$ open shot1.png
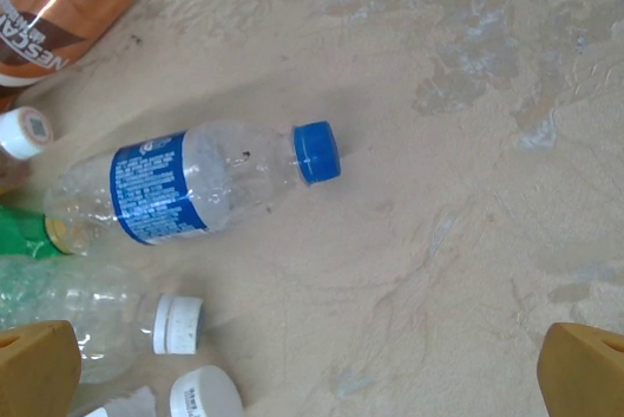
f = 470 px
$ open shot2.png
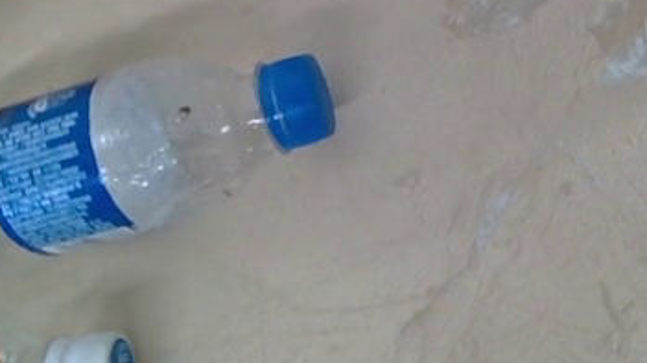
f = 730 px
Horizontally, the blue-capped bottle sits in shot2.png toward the left.
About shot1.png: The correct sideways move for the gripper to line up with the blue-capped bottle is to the left.
